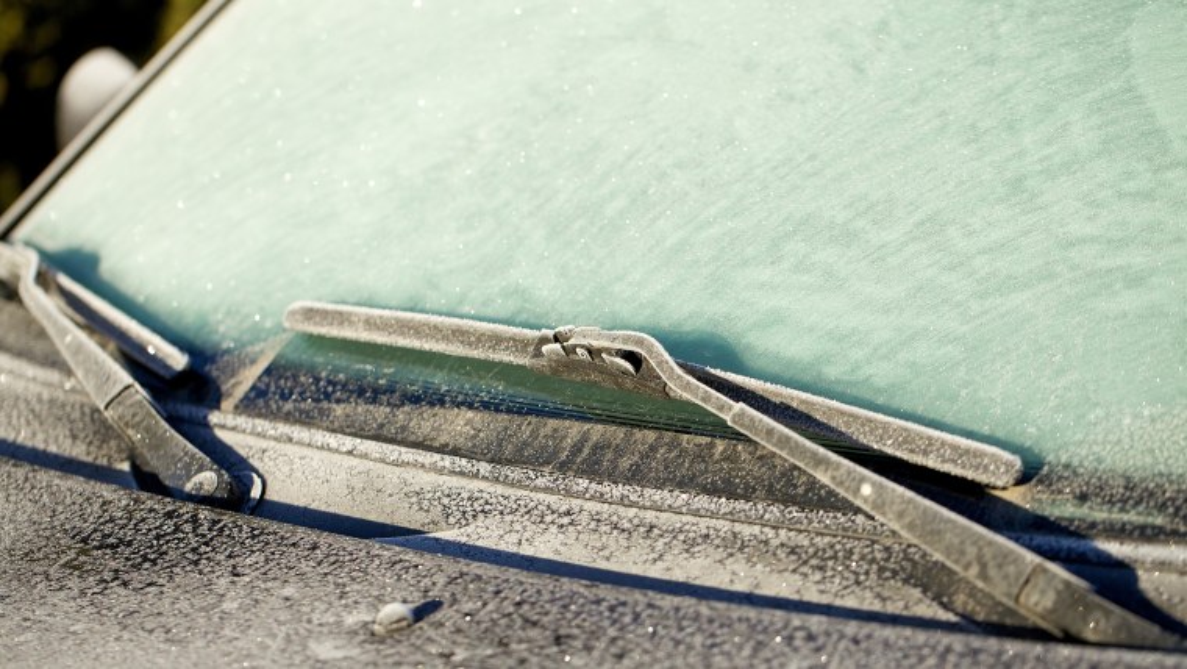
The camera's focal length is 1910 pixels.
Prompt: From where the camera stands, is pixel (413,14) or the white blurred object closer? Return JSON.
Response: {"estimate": "pixel (413,14)"}

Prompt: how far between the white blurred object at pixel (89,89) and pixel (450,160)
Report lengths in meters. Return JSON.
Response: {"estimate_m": 0.86}

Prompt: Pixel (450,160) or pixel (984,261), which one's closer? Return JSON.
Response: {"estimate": "pixel (984,261)"}

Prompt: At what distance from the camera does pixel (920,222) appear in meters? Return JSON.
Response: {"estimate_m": 1.49}

